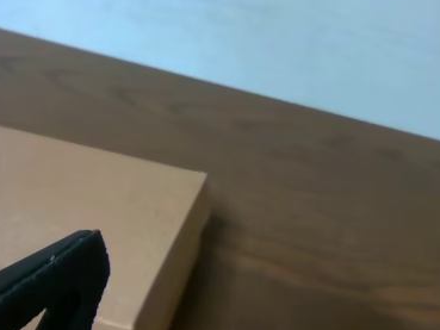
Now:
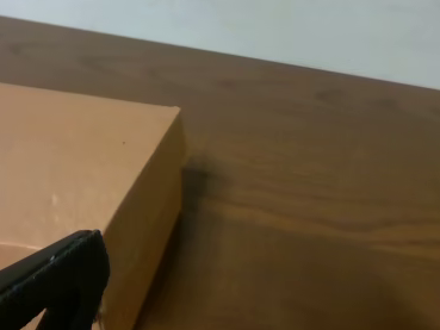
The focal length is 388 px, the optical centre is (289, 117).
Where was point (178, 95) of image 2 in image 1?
[196, 135]
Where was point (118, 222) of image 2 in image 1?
[153, 295]
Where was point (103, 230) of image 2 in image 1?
[142, 303]
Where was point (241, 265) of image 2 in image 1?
[249, 316]
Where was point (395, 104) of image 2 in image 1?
[402, 155]
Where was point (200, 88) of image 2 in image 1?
[220, 128]
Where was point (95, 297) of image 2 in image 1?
on the gripper
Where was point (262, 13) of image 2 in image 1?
[283, 58]
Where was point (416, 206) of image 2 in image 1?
[414, 267]
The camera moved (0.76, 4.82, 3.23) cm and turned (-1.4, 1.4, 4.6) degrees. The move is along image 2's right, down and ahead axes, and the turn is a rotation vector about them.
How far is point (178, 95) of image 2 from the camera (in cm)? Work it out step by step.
Same point in image 1: (196, 135)
Lens distortion: small
With the camera's turn undone = (196, 135) rotated by (1.4, -1.4, -4.6) degrees = (187, 133)
Parallax in y = 133 - 95 = 38 px
Pixels from centre = 133 - 117 = 16 px
Depth = (focal length * move down - pixels from centre * move ahead) / parallax = (388 * 4.82 - 16 * 3.23) / 38 = (1870.16 - 51.68) / 38 = 1818.48 / 38 = 47.9 cm
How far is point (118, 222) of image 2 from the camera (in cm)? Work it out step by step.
Same point in image 1: (153, 295)
Lens distortion: small
With the camera's turn undone = (153, 295) rotated by (1.4, -1.4, -4.6) degrees = (158, 296)
Parallax in y = 296 - 222 = 74 px
Pixels from centre = 296 - 117 = 179 px
Depth = (focal length * move down - pixels from centre * move ahead) / parallax = (388 * 4.82 - 179 * 3.23) / 74 = (1870.16 - 578.17) / 74 = 1291.99 / 74 = 17.5 cm
